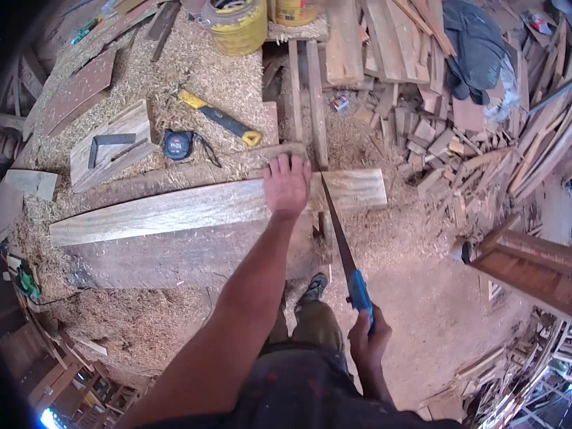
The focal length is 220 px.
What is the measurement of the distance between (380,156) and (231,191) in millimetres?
766

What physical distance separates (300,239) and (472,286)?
1.840 metres

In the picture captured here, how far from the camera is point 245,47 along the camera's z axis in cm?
45.0

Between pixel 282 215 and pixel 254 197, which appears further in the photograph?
pixel 254 197

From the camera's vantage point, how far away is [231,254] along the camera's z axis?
22.88 inches

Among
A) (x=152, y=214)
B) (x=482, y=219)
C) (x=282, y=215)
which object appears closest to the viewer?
(x=282, y=215)

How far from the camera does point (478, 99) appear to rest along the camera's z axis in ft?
1.721

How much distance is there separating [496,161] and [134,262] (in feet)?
5.960

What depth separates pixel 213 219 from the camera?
1.739 feet

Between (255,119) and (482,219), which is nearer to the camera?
(255,119)

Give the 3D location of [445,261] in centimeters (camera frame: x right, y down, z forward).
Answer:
(120.5, 36.1, 131.6)

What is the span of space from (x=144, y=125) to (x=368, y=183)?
24.29 inches

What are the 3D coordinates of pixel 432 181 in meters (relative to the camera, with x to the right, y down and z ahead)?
(0.733, -0.175, 0.922)

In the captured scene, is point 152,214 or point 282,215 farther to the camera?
point 152,214

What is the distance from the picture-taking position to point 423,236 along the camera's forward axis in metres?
1.106

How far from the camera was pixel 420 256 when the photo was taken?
4.211 ft

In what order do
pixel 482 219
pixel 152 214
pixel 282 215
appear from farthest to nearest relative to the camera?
pixel 482 219 → pixel 152 214 → pixel 282 215

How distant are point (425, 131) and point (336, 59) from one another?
0.601m

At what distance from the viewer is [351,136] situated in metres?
1.010

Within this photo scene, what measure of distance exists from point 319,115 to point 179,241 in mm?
526

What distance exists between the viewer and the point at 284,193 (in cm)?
48.7

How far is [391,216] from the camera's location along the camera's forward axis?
0.999 m

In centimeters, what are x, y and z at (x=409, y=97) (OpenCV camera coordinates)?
(64.0, -63.7, 91.6)
